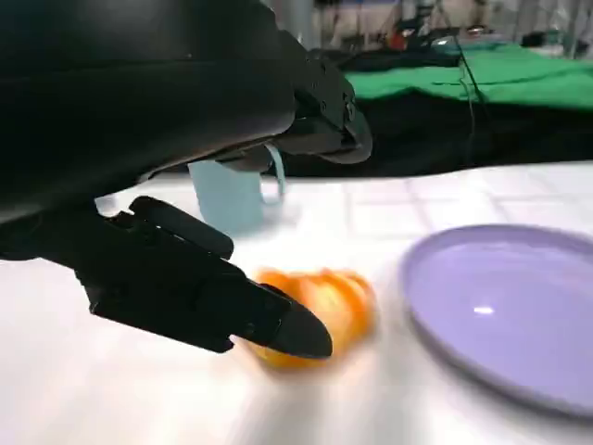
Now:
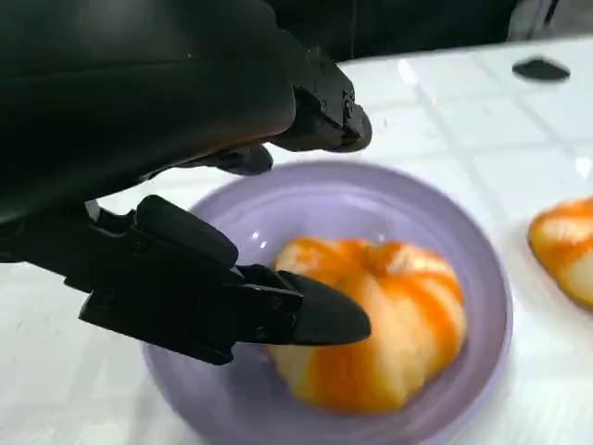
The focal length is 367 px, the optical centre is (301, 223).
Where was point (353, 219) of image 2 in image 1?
[537, 269]
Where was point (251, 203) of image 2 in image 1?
[448, 251]
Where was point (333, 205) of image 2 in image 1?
[515, 258]
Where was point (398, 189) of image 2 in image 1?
[575, 248]
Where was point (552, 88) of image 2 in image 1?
out of view
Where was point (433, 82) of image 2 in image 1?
[561, 183]
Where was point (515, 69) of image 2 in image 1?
out of view
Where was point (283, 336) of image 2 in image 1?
on the gripper
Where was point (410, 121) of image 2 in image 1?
[552, 209]
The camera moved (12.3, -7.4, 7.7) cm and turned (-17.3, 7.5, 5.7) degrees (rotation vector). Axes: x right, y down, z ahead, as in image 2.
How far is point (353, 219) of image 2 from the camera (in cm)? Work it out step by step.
Same point in image 1: (537, 269)
Lens distortion: small
Corrected for the turn = (537, 269) rotated by (17.3, -7.5, -5.7) degrees = (475, 138)
Shift in x = 475 - 353 = 122 px
Pixels from centre = 475 - 301 = 174 px
Depth = (focal length * move right - pixels from centre * move ahead) / shift = (367 * 12.3 - 174 * 7.7) / 122 = (4514.1 - 1339.8) / 122 = 3174.3 / 122 = 26.0 cm
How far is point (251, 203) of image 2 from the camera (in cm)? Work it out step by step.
Same point in image 1: (448, 251)
Lens distortion: small
Corrected for the turn = (448, 251) rotated by (17.3, -7.5, -5.7) degrees = (394, 128)
Shift in x = 394 - 251 = 143 px
Pixels from centre = 394 - 301 = 93 px
Depth = (focal length * move right - pixels from centre * move ahead) / shift = (367 * 12.3 - 93 * 7.7) / 143 = (4514.1 - 716.1) / 143 = 3798 / 143 = 26.6 cm
